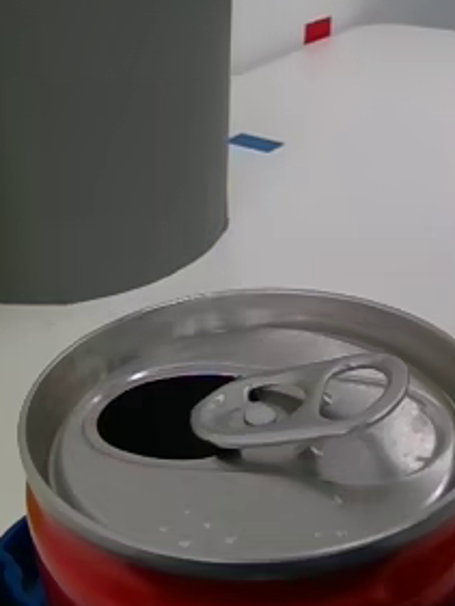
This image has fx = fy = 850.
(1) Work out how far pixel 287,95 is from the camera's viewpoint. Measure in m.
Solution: 0.624 meters.
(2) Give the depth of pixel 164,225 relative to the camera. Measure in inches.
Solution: 15.4 inches.
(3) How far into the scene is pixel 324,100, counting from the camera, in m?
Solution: 0.609 meters.
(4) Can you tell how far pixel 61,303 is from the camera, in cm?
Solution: 38.9 centimeters.
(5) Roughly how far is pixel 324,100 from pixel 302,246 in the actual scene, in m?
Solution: 0.225 meters.
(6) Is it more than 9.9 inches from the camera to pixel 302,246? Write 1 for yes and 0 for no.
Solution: 1
